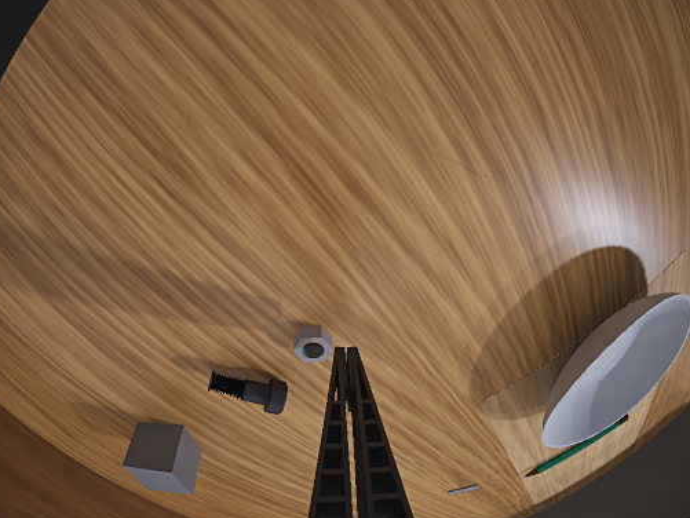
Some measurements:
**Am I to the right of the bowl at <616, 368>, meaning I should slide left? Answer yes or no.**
No

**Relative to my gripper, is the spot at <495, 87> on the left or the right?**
Right

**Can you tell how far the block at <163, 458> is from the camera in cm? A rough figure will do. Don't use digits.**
Seventeen centimetres

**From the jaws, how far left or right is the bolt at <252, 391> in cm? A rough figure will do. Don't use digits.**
Four centimetres left

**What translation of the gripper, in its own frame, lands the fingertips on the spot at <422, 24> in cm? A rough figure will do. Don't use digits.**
Two centimetres right, thirteen centimetres up and two centimetres forward

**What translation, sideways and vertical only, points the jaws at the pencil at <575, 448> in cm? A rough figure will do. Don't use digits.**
Twenty-eight centimetres right and twenty-one centimetres down

